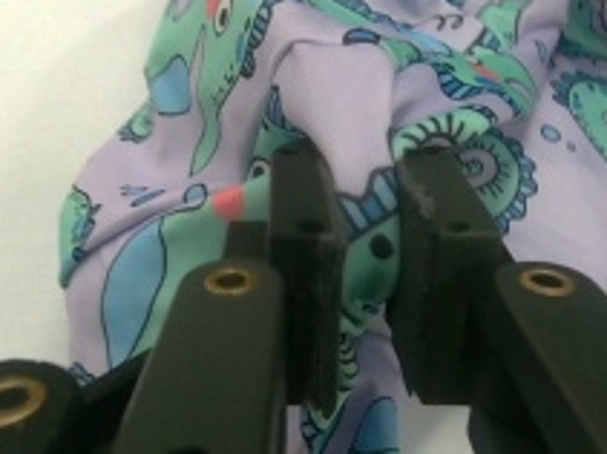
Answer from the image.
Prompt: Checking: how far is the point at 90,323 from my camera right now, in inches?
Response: ~5.3 in

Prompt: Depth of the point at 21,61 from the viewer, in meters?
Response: ~0.250 m

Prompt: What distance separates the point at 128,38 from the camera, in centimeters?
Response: ~26.4 cm

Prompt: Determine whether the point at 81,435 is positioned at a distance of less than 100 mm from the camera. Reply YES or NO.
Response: YES

